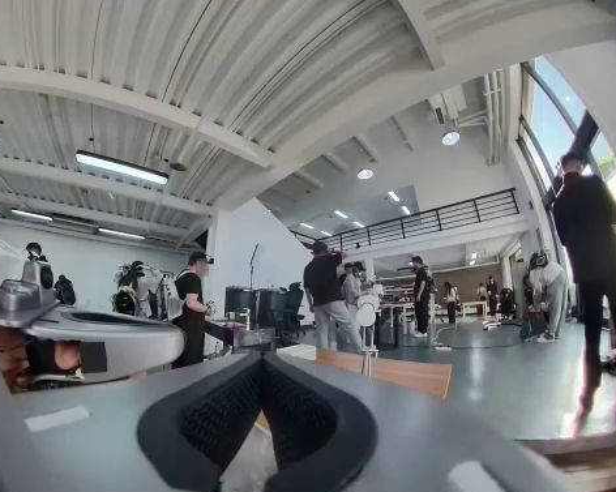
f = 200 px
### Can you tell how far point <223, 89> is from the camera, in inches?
55.0 in

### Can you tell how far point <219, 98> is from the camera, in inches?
58.4 in

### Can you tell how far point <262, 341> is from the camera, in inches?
71.9 in

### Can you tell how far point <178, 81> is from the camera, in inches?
46.4 in

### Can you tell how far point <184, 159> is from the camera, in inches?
85.4 in

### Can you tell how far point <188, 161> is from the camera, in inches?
86.9 in

